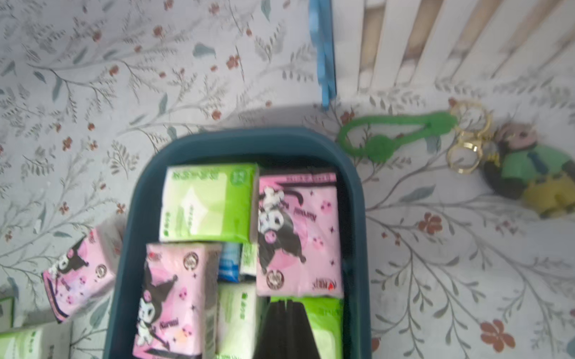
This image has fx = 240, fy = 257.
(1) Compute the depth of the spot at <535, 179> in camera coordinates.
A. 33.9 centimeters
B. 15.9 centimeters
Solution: B
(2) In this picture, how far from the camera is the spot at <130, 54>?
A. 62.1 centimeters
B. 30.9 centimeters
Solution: B
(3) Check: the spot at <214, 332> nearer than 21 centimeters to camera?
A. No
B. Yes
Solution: B
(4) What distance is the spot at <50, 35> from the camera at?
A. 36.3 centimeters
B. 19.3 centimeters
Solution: A
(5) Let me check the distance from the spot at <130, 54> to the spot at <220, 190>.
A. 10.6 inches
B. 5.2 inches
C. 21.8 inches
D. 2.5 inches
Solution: A
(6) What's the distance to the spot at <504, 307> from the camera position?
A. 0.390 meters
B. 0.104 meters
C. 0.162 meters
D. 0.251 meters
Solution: C
